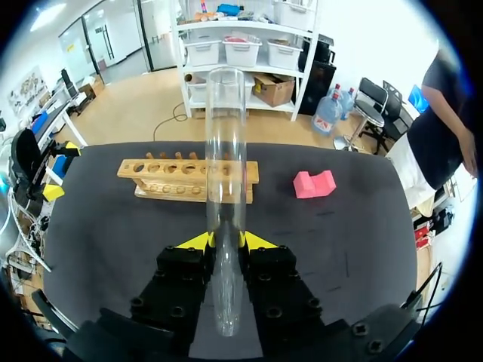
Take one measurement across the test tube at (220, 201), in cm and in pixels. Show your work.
Actual size: about 2.3 cm
Opposite edges: (206, 201), (245, 201)
Size in the image = 245 - 206 = 39 px
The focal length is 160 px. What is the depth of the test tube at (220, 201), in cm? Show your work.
Depth = focal length * actual size / size in the image = 160 * 2.3 / 39 = 9.4 cm
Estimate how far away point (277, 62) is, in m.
1.089
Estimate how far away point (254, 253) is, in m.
0.078
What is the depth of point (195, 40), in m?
0.958
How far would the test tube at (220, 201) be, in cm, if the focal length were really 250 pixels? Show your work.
Depth = focal length * actual size / size in the image = 250 * 2.3 / 39 = 14.7 cm
